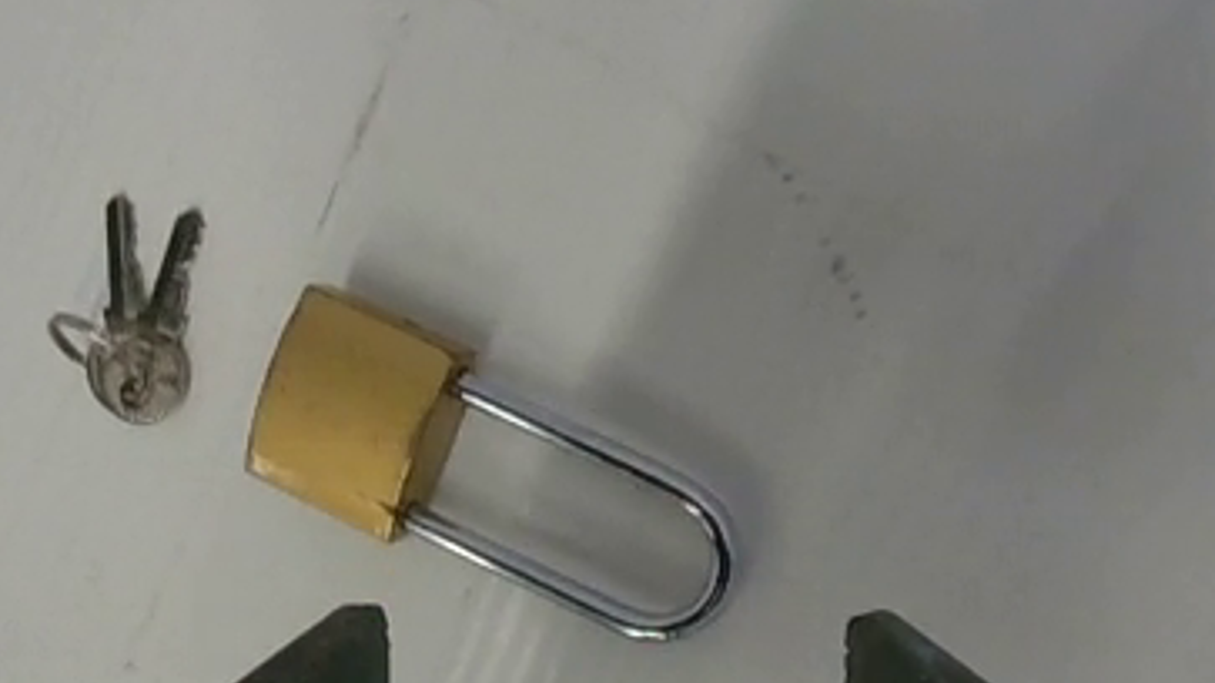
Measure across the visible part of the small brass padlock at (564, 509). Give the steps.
Real size: about 7.2 cm
Edge pixels: (268, 370), (729, 587)
Size in pixels = sqrt((729 - 268)^2 + (587 - 370)^2) = 510 px
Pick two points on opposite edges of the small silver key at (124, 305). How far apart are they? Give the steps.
Real size: about 3.3 cm
Edge pixels: (115, 412), (133, 205)
Size in pixels = sqrt((133 - 115)^2 + (412 - 205)^2) = 208 px
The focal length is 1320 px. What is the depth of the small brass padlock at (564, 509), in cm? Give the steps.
Distance from the camera = focal length * real size / size in pixels = 1320 * 7.2 / 510 = 18.6 cm
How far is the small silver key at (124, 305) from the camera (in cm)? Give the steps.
Distance from the camera = focal length * real size / size in pixels = 1320 * 3.3 / 208 = 20.9 cm
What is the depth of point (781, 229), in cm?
17.2
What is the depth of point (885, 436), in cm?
17.0
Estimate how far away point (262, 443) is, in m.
0.191
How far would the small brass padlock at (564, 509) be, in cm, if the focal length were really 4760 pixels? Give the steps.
Distance from the camera = focal length * real size / size in pixels = 4760 * 7.2 / 510 = 67.2 cm
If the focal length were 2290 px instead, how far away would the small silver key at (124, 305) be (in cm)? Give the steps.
Distance from the camera = focal length * real size / size in pixels = 2290 * 3.3 / 208 = 36.3 cm
